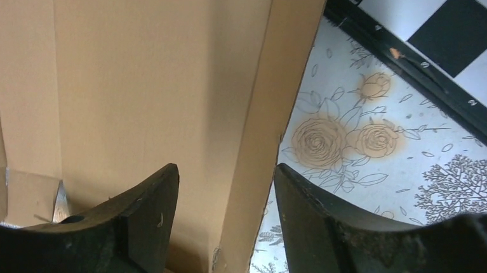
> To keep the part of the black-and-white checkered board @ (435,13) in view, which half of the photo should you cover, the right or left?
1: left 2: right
1: left
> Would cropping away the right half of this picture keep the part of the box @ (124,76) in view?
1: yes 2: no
1: yes
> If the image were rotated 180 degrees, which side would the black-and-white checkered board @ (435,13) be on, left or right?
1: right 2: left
2: left
